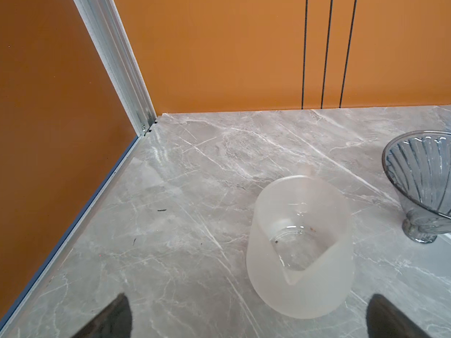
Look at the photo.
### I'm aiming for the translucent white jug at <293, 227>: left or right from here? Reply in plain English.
The answer is right.

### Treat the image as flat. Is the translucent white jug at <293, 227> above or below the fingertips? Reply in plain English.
In the image, the translucent white jug at <293, 227> is above the fingertips.

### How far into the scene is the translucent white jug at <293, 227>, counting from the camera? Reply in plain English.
It's 11.2 inches away.

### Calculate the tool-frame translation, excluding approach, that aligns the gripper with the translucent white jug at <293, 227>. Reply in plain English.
Move 2.1 inches right and 3.8 inches down.

